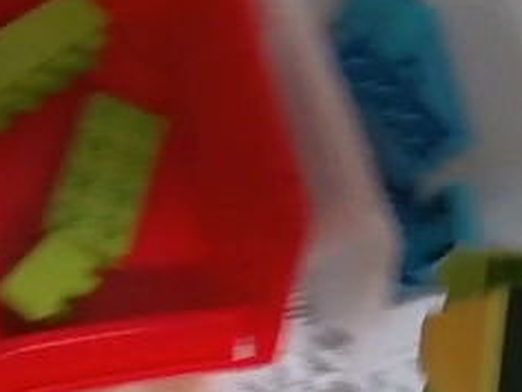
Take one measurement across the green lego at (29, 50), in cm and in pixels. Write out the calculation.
True span ≈ 3.1 cm
Edges: (10, 22), (55, 90)
Span in pixels = √((55 − 10)² + (90 − 22)²) = 82 px
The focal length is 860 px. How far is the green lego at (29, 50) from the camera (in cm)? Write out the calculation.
Distance from the camera = focal length × true span / span in pixels = 860 × 3.1 / 82 = 32.5 cm
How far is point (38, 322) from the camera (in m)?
0.310
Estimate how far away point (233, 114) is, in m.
0.323
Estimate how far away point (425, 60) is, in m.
0.395
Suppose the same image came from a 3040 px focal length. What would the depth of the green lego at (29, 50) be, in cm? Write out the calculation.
Distance from the camera = focal length × true span / span in pixels = 3040 × 3.1 / 82 = 114.9 cm
